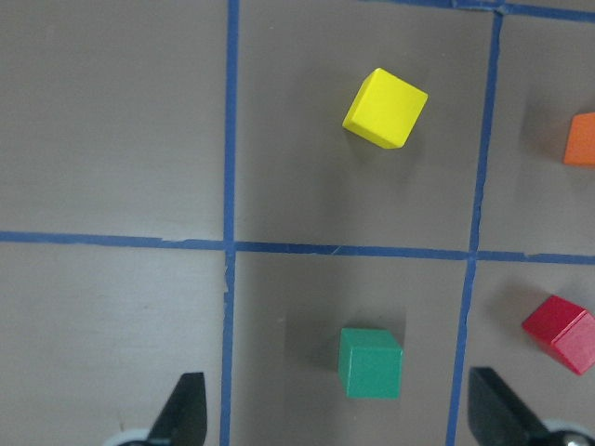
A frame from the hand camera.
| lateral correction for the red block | right |
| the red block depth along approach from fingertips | 24.4 cm |
